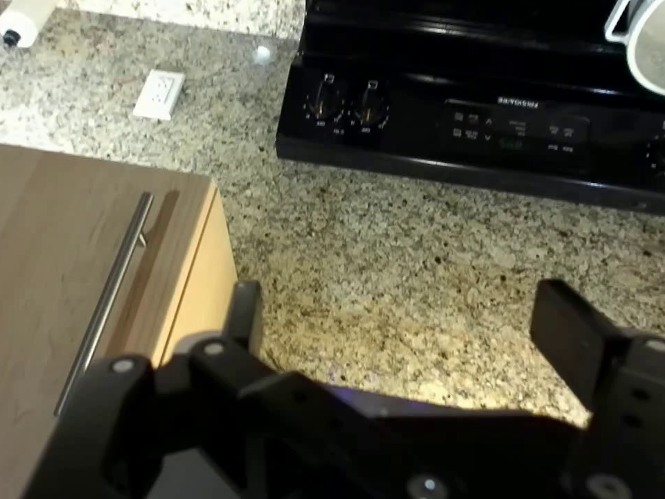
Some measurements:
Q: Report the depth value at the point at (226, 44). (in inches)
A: 40.5
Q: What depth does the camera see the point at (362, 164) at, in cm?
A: 83.7
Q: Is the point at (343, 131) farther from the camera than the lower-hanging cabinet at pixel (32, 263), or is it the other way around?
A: point at (343, 131)
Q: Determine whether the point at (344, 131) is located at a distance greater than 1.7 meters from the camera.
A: no
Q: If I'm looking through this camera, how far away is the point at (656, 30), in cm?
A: 78.5
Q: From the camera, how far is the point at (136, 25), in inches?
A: 40.7
